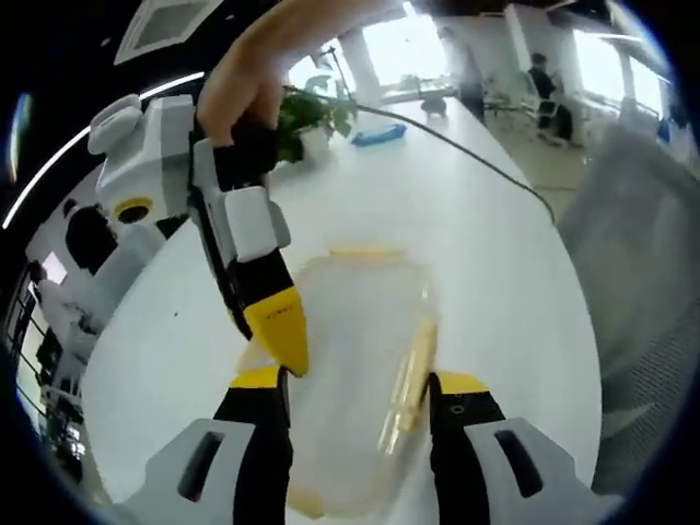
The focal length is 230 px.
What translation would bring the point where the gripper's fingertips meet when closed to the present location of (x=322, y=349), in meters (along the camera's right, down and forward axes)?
(-0.030, 0.031, 0.084)

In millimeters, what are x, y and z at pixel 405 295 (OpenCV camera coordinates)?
(48, 32, 224)

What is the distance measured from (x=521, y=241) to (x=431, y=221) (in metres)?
0.122

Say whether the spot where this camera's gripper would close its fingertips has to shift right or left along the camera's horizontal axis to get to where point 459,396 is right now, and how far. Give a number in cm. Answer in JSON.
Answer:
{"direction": "right", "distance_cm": 4.3}

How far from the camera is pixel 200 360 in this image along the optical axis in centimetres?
23.6

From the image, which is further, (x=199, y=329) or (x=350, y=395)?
(x=199, y=329)

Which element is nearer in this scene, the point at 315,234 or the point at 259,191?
the point at 259,191

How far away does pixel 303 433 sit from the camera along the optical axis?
5.92 inches

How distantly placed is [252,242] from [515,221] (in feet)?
0.968

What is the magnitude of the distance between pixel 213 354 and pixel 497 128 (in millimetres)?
4055

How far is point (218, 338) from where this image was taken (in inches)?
10.13

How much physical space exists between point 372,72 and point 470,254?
14.936 ft

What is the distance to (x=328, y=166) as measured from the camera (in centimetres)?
60.0

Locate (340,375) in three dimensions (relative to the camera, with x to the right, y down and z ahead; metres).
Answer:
(-0.014, 0.096, 0.183)

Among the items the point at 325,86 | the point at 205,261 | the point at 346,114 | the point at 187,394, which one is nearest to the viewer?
the point at 187,394

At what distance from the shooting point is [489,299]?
0.618ft

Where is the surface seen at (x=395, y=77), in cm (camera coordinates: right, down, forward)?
(67.5, -327.3, 305.5)

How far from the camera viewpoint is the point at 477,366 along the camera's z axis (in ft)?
0.494

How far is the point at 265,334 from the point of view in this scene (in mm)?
102

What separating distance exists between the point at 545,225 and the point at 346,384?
295 mm

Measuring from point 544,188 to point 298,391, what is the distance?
227.8 centimetres

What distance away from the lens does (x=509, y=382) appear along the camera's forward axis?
13.1 centimetres

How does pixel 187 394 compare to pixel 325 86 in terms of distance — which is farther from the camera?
pixel 325 86

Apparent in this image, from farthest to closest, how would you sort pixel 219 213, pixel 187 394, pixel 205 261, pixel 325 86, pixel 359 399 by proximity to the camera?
pixel 325 86 > pixel 205 261 > pixel 187 394 > pixel 359 399 > pixel 219 213

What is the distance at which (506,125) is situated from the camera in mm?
2647

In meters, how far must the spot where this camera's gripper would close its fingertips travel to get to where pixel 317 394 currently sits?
0.086

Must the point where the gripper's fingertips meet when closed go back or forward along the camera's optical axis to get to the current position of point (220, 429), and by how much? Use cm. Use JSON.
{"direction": "back", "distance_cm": 7.4}
